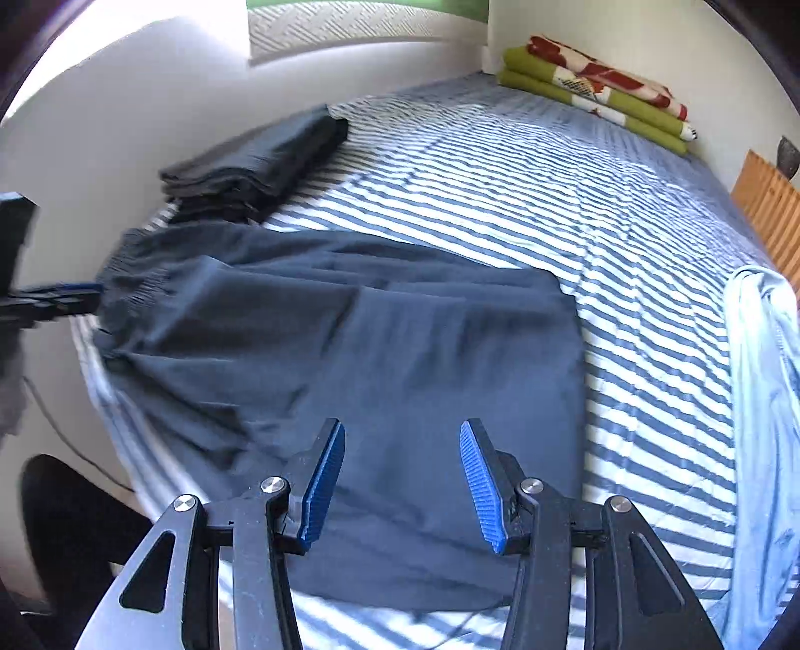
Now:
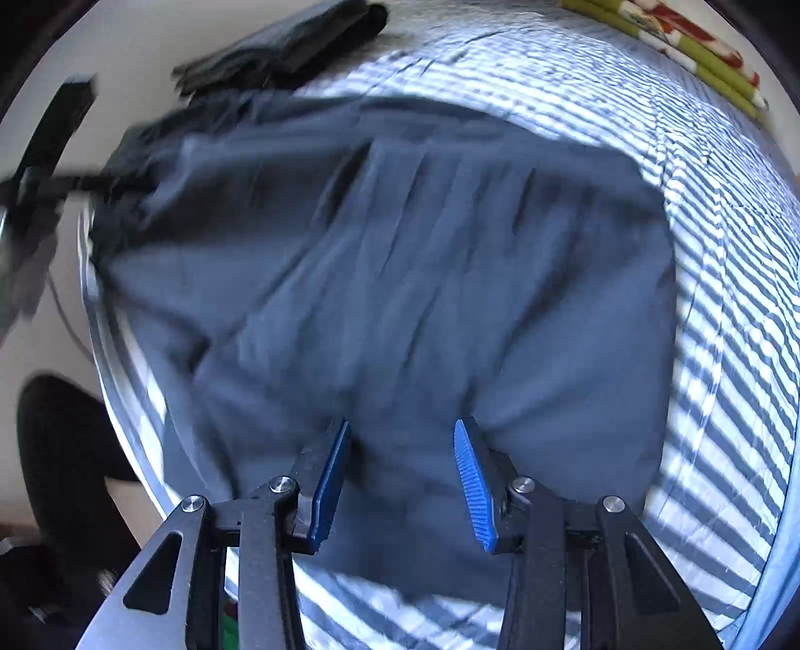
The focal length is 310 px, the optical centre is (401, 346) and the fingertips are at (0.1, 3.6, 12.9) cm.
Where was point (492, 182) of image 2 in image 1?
[444, 320]
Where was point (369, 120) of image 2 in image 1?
[345, 263]
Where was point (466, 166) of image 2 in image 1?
[425, 310]
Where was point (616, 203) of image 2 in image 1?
[535, 318]
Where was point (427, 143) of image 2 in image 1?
[395, 288]
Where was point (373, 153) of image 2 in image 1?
[354, 297]
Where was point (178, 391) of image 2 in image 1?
[218, 485]
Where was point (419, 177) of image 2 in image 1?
[389, 321]
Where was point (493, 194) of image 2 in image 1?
[443, 330]
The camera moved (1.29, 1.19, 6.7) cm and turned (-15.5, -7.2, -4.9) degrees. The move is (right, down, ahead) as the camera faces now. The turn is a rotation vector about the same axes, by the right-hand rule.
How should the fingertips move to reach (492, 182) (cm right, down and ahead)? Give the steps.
Same point in image 1: (444, 320)
Lens distortion: too large to triangulate
Estimated depth ≈ 13.6 cm
Right of the camera ≈ 4.6 cm
Down from the camera ≈ -8.3 cm
From the fingertips = (right, down, depth) - fingertips = (4.6, -8.3, 13.6) - (0.1, 3.6, 12.9) = (4.5, -11.9, 0.7) cm
Would closing now pinch that exact spot? no
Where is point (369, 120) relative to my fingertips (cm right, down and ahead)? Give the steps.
Same point in image 1: (345, 263)
Lens distortion: too large to triangulate
Estimated depth ≈ 16.4 cm
Right of the camera ≈ -2.1 cm
Down from the camera ≈ -15.0 cm
From the fingertips = (right, down, depth) - fingertips = (-2.1, -15.0, 16.4) - (0.1, 3.6, 12.9) = (-2.2, -18.6, 3.5) cm
Would closing now pinch that exact spot? no
